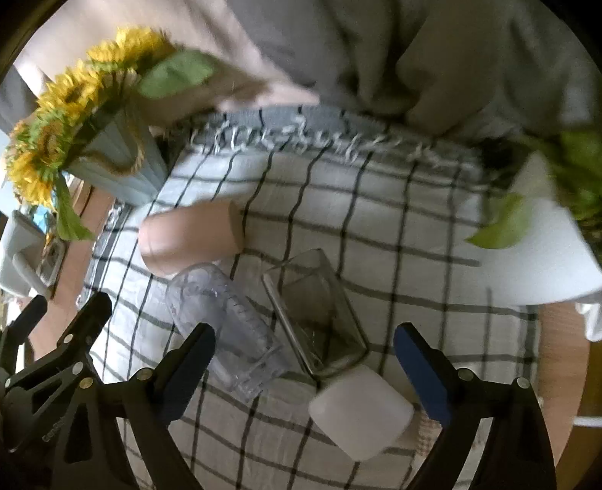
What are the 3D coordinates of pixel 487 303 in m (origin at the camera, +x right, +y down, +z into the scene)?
(0.210, 0.062, 0.196)

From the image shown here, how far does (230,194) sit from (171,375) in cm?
26.6

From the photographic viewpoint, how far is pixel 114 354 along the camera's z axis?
0.23 meters

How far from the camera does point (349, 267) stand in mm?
238

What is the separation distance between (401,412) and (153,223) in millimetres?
286

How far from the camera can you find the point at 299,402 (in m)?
0.19

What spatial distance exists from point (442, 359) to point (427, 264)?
0.18 m

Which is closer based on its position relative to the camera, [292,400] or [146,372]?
[146,372]

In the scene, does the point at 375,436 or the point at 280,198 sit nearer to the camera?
the point at 375,436

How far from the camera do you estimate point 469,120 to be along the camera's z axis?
8.12 inches

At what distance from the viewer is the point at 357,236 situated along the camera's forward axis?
9.87 inches

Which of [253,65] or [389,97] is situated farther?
[253,65]

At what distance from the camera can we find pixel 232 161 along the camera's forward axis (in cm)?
32.5

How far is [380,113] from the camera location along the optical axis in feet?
0.88

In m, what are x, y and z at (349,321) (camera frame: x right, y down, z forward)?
(0.047, 0.073, 0.216)

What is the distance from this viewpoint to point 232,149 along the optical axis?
33.5 cm

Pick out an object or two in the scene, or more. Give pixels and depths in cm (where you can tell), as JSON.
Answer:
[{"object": "white cup", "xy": [360, 413], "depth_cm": 12.9}, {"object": "clear plastic cup", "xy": [227, 325]}, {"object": "glass container", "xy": [319, 314]}]

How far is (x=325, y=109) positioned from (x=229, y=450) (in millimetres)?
436
